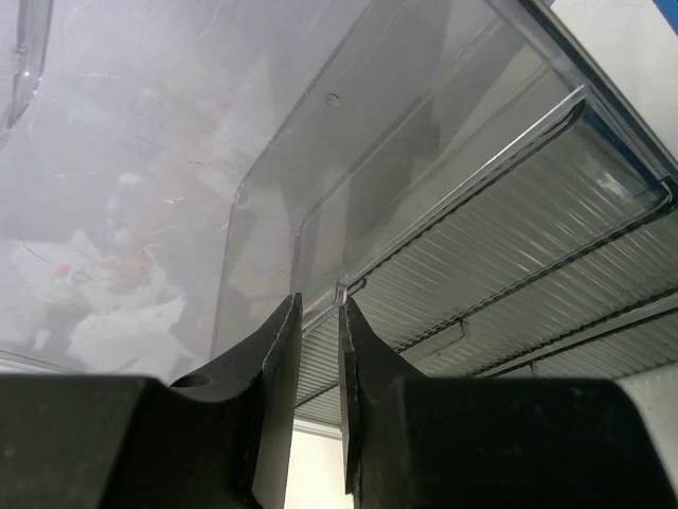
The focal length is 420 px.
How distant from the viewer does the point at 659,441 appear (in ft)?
0.612

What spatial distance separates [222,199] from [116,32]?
0.170 m

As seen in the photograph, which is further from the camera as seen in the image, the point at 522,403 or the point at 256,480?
the point at 256,480

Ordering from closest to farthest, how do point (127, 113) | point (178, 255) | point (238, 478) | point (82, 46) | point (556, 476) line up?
1. point (556, 476)
2. point (238, 478)
3. point (82, 46)
4. point (127, 113)
5. point (178, 255)

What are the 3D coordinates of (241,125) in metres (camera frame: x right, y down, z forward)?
(-0.096, -0.132, 0.404)

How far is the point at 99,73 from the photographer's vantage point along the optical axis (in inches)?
13.99

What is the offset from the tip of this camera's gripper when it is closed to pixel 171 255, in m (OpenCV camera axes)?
(-0.173, -0.023, 0.291)

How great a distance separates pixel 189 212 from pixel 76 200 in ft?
0.338

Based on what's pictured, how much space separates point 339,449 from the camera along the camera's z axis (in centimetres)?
37.6

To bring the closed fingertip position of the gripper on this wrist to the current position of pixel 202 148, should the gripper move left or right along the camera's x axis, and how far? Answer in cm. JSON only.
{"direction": "left", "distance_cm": 12.8}

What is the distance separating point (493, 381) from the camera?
1.37 inches

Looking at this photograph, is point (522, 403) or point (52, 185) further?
point (52, 185)

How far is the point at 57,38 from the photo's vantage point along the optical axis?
1.101 ft

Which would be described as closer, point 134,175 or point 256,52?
point 256,52

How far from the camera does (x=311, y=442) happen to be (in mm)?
416

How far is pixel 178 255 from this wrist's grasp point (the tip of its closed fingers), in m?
0.337

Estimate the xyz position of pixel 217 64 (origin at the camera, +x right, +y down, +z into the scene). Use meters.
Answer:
(-0.110, -0.178, 0.372)

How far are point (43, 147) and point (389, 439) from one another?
0.445 m

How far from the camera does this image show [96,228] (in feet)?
1.349

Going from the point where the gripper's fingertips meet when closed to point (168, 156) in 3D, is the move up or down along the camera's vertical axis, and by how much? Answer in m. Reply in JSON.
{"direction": "up", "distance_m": 0.119}

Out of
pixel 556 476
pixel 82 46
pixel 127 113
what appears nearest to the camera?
pixel 556 476

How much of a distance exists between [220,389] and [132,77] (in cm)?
38.2

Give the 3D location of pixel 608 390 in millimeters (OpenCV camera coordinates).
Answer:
(23, 11, 35)

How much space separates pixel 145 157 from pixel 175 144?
0.031 meters

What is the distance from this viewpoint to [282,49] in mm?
377

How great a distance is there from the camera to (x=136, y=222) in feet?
1.383

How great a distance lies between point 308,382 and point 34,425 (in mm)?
201
